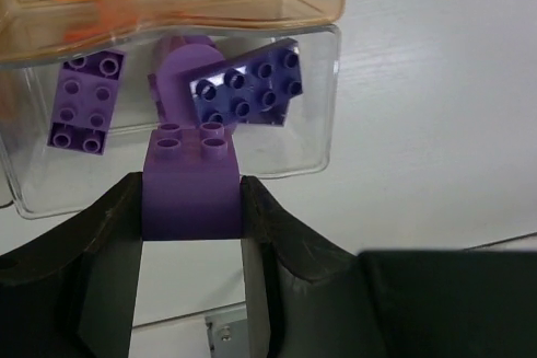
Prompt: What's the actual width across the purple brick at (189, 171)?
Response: 1.2 in wide.

